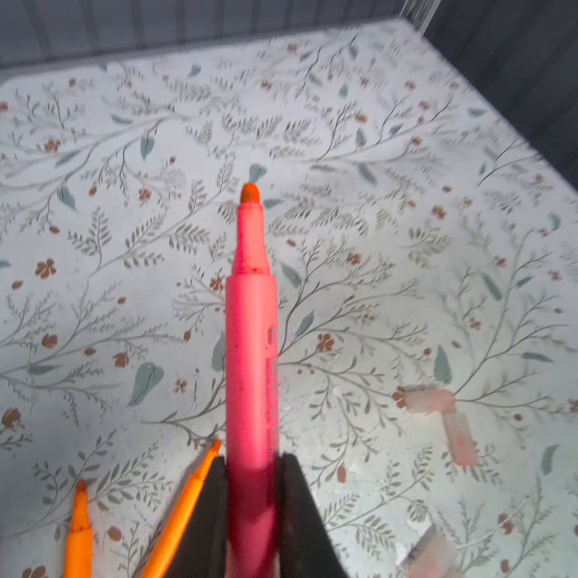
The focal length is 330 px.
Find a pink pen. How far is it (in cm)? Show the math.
Location: (249, 283)
Edges: (226, 380), (277, 380)
Apparent size = 277 - 226 = 51 px
Actual size ~ 1.4 cm
Depth = focal length * actual size / apparent size = 330 * 1.4 / 51 = 9.1 cm
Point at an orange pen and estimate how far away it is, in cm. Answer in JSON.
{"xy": [79, 543], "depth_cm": 19.2}
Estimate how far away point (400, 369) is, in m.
0.28
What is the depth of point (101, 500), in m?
0.21
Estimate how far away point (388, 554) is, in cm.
22.3
